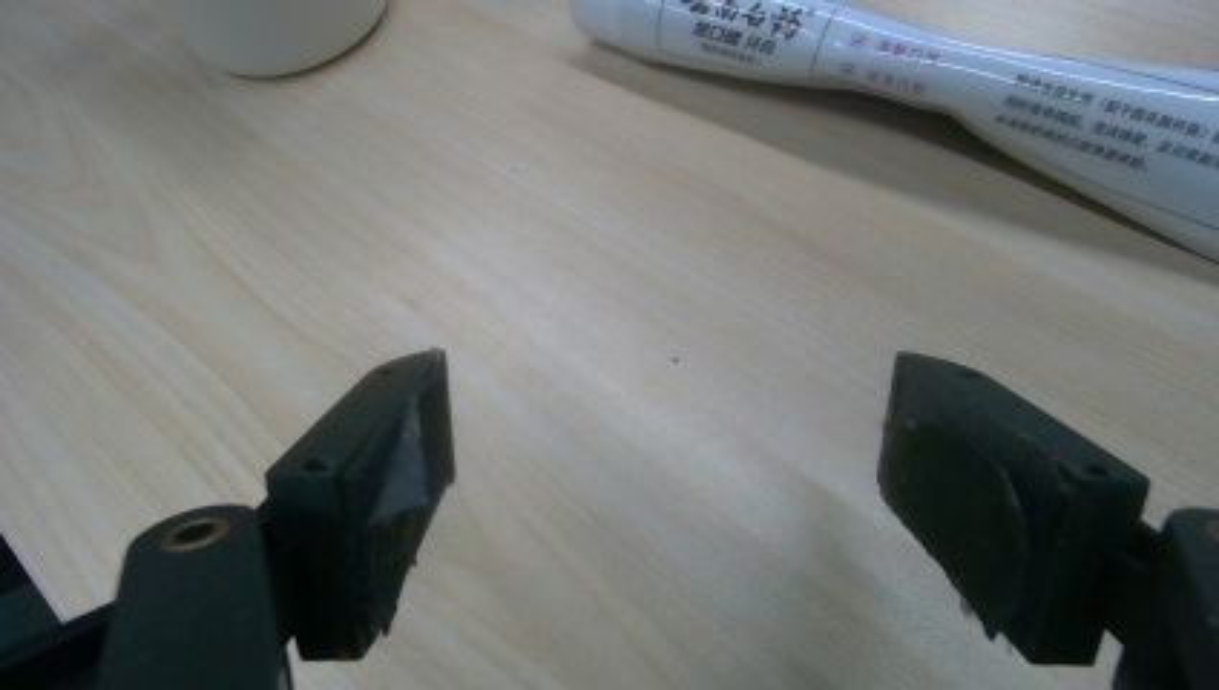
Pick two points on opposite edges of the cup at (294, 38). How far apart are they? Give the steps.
Physical size ~ 5.2 cm
Edges: (185, 38), (360, 38)
Apparent size = 360 - 185 = 175 px
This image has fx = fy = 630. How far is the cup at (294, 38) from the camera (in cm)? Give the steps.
Depth = focal length * physical size / apparent size = 630 * 5.2 / 175 = 18.7 cm
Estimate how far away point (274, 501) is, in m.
0.066
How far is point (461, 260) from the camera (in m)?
0.165
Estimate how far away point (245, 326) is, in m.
0.162
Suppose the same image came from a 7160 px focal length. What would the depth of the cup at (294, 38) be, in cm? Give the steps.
Depth = focal length * physical size / apparent size = 7160 * 5.2 / 175 = 212.8 cm
